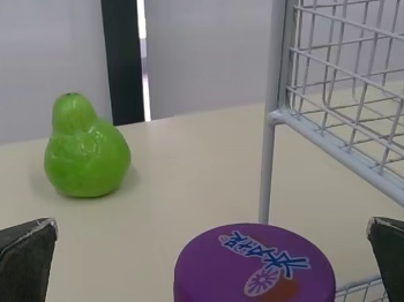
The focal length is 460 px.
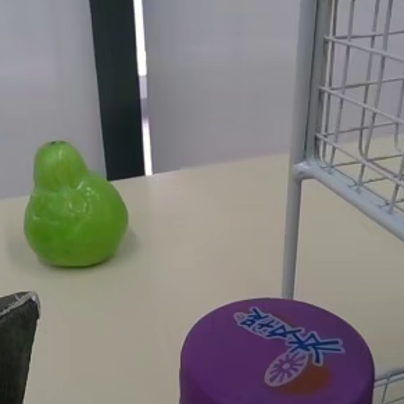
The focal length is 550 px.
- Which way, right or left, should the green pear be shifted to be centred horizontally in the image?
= right
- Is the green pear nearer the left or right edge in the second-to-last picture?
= left
